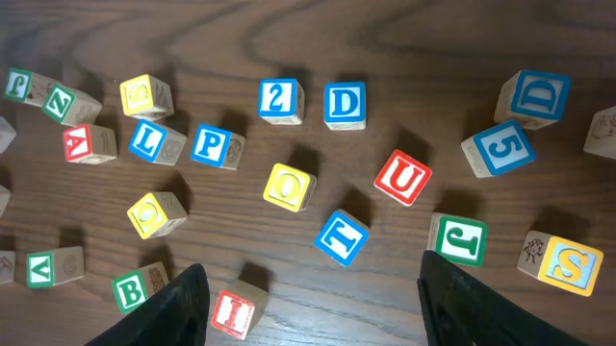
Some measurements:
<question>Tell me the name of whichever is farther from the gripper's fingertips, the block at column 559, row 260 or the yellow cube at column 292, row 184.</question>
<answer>The block.</answer>
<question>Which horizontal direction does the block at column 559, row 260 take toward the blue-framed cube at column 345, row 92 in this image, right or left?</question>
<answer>Left.</answer>
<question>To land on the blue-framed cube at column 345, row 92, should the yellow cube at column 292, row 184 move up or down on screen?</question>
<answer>Up.</answer>
